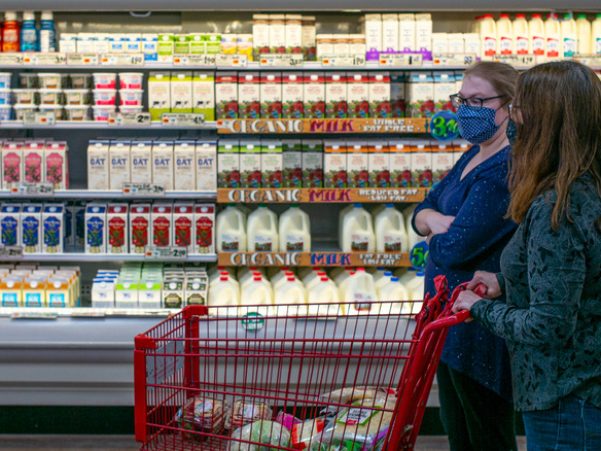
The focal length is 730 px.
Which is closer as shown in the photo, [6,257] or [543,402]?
[543,402]

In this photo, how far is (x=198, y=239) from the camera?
393 centimetres

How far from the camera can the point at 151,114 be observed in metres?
3.88

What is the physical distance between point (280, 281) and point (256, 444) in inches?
90.3

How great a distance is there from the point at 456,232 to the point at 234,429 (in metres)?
0.82

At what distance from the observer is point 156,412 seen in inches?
72.3

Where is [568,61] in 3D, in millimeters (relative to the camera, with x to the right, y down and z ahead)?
(579, -354, 1581)

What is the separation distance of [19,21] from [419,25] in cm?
217

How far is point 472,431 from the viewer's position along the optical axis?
217 centimetres

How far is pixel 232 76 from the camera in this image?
3.88 m

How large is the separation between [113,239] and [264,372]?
1.11 m

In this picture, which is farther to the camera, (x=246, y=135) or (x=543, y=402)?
(x=246, y=135)

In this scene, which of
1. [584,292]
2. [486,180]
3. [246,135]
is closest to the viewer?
[584,292]

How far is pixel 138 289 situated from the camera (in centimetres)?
382

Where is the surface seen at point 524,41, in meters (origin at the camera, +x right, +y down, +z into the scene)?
(1.18, -0.97, 3.88)

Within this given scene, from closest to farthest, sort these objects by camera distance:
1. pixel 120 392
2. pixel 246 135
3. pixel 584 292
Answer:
pixel 584 292 < pixel 120 392 < pixel 246 135

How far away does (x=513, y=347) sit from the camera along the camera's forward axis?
1689 millimetres

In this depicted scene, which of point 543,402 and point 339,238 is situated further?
point 339,238

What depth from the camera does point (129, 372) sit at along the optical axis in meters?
3.55

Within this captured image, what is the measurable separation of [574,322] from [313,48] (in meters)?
2.69

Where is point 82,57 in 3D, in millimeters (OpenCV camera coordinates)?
(-1122, -867, 3765)

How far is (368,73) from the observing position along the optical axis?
395 centimetres

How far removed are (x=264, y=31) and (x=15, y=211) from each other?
1.64 metres
